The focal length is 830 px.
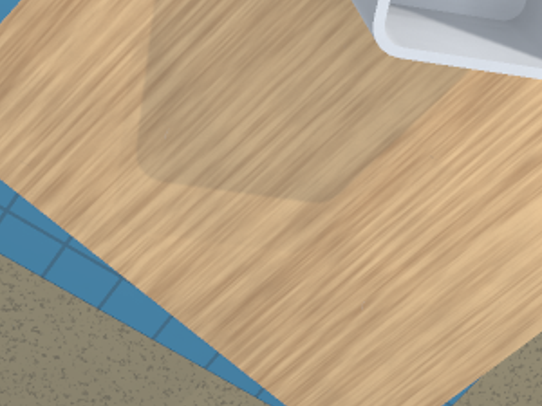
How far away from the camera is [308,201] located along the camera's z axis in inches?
18.95

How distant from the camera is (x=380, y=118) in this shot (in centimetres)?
46.0

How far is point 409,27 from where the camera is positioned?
15.14 inches

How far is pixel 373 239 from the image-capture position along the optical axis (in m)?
0.495

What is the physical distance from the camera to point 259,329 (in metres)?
0.521

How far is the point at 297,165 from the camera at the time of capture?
0.470 meters

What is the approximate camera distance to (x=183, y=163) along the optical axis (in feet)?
1.529

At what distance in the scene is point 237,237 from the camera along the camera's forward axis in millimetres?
490

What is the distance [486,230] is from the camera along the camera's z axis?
49.6cm
